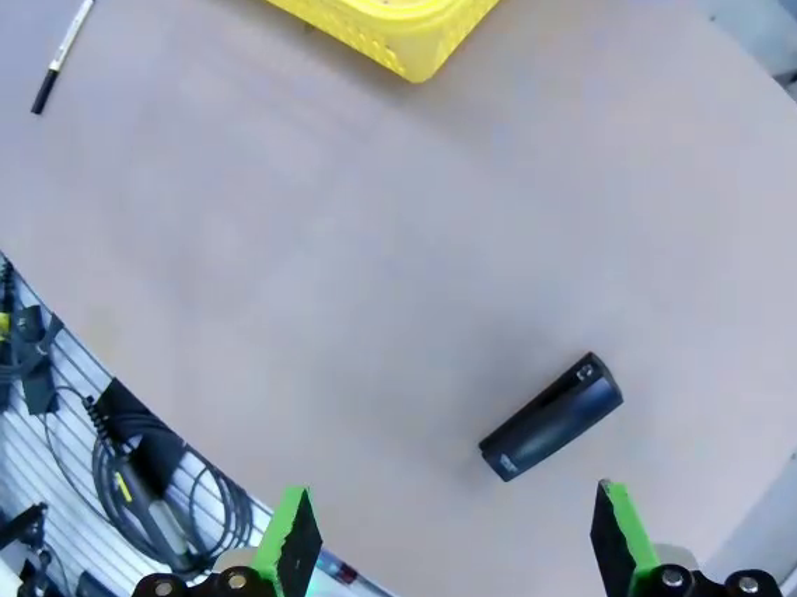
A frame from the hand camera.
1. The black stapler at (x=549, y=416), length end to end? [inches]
4.4
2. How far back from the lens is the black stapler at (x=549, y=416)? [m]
0.356
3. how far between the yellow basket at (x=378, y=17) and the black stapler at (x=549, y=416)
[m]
0.278
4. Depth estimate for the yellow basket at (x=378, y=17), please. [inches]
7.3
